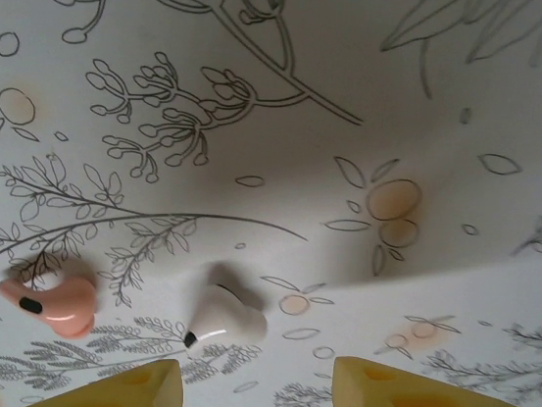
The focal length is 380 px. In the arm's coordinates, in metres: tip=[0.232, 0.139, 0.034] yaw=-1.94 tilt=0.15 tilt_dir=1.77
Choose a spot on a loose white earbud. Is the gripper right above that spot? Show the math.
Loose white earbud: at (223, 318)
Where the gripper would land: (267, 304)
Gap right in the image ≈ -0.010 m
Gap up in the image ≈ 0.005 m, ignoring height (the point only appears below the landing spot because of the viewpoint)
Image right, in the arm's axes = (cos(yaw), sin(yaw)) = (cos(-1.94), sin(-1.94)) = (-0.361, -0.933)
Image up, in the arm's axes = (-sin(yaw), cos(yaw)) = (0.933, -0.361)
Move = gap right * image right + gap up * image up = -0.010 * (-0.361, -0.933) + 0.005 * (0.933, -0.361) = (0.008, 0.008) m
Target = tip + move = (0.232, 0.139) + (0.008, 0.008) = (0.240, 0.147) m
Distance to move = sqrt(0.008^2 + 0.008^2) = 0.011 m
Lined up (within 0.02 m)? 0.011 < 0.02, so yes
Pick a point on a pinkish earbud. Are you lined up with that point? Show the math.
Pinkish earbud: at (49, 300)
Where the gripper would land: (267, 304)
Gap right in the image ≈ -0.061 m
Gap up in the image ≈ 0.008 m
Image right, in the arm's axes = (cos(yaw), sin(yaw)) = (cos(-1.94), sin(-1.94)) = (-0.361, -0.933)
Image up, in the arm's axes = (-sin(yaw), cos(yaw)) = (0.933, -0.361)
Move = gap right * image right + gap up * image up = -0.061 * (-0.361, -0.933) + 0.008 * (0.933, -0.361) = (0.029, 0.054) m
Target = tip + move = (0.232, 0.139) + (0.029, 0.054) = (0.261, 0.193) m
Distance to move = sqrt(0.029^2 + 0.054^2) = 0.061 m
Lined up (within 0.02 m)? 0.061 >= 0.02, so no
